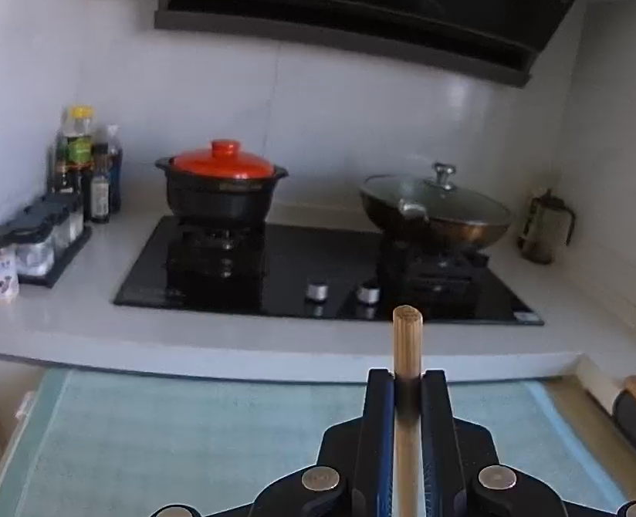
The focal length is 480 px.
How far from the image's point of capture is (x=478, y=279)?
932mm

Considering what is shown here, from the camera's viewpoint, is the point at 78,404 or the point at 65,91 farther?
the point at 65,91

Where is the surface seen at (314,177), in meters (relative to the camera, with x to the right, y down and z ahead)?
(-0.011, -0.197, 1.163)

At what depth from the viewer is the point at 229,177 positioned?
0.794 meters

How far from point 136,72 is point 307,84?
0.414 m

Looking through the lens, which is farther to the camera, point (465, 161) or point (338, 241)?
point (465, 161)

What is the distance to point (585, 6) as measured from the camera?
1.027 metres

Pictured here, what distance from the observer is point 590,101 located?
3.396 ft

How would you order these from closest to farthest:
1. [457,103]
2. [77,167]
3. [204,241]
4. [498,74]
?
[204,241]
[77,167]
[498,74]
[457,103]

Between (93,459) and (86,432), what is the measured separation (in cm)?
4.6

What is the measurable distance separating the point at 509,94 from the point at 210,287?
890 mm

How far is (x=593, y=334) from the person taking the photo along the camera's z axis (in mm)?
796

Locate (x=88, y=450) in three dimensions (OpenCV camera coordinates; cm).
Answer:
(-28.5, 22.4, 49.5)

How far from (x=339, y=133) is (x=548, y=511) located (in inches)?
44.23

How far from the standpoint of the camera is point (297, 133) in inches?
44.04

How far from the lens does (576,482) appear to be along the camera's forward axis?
0.515 m

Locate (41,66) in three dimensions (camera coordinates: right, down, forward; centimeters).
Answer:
(-56.2, -36.7, 77.2)

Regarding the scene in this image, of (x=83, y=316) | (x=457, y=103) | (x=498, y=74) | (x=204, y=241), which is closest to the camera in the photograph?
(x=83, y=316)

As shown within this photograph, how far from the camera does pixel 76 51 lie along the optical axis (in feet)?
3.039

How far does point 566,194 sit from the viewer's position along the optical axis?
1128 mm

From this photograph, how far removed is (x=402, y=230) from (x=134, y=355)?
1.662 ft

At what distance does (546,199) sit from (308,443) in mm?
900

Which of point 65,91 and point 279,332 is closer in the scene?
point 279,332
